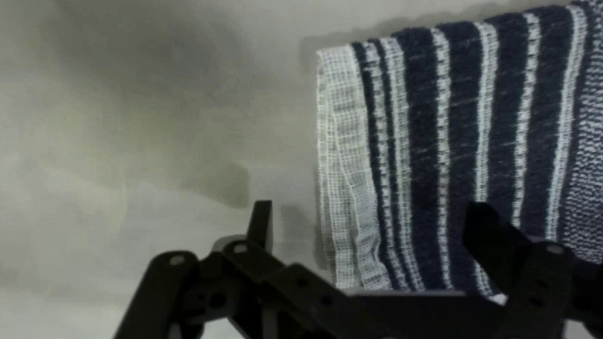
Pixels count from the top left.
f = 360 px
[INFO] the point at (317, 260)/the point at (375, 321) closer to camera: The point at (375, 321).
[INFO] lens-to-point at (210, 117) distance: 0.150 m.
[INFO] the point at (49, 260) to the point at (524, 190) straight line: 0.231 m.
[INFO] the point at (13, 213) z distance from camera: 0.158 m.
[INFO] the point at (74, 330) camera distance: 0.190 m.
